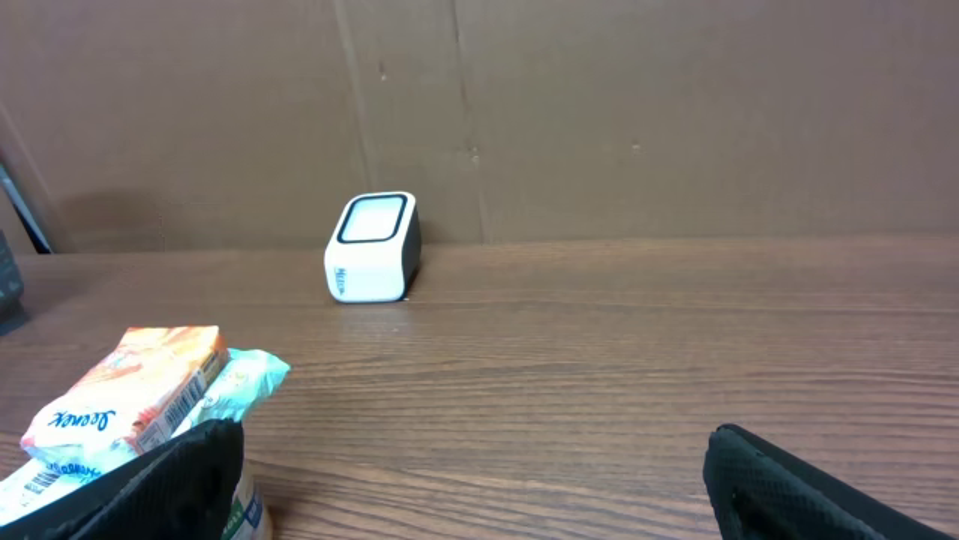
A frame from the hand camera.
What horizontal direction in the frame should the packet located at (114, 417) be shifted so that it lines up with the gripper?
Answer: right
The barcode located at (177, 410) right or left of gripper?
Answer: left
